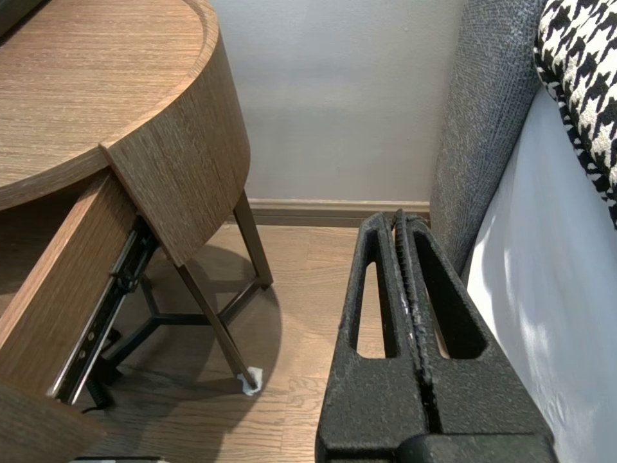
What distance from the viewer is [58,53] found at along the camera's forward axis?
384 millimetres

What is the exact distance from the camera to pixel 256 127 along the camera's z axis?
801 mm

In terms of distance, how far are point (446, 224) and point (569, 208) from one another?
352mm

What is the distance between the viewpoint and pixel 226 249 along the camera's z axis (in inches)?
40.93

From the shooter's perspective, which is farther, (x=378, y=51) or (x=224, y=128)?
(x=378, y=51)

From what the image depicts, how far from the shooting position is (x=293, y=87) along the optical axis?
710 millimetres

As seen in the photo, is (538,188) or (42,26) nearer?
(538,188)

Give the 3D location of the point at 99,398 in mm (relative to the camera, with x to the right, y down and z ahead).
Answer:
(-395, 316, 804)

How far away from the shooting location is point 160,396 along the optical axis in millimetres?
833

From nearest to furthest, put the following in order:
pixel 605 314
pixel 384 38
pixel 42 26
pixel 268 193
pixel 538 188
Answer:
pixel 605 314 → pixel 538 188 → pixel 42 26 → pixel 384 38 → pixel 268 193

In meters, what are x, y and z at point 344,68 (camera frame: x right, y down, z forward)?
(0.059, -0.262, 0.666)

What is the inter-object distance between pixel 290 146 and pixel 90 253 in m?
0.55

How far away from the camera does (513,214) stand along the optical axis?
1.162ft

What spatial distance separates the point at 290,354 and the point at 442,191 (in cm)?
46.0

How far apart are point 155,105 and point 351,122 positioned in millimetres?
482

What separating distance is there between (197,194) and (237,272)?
0.60 meters

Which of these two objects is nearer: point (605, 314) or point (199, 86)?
point (605, 314)

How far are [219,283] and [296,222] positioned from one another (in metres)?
0.24

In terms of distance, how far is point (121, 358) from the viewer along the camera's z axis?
32.00 inches

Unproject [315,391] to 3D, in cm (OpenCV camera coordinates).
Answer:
(1.4, 31.0, 80.4)

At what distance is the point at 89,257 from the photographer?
0.33 meters

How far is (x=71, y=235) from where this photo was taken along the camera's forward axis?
308 mm

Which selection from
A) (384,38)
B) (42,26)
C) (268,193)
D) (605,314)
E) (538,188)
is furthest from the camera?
(268,193)
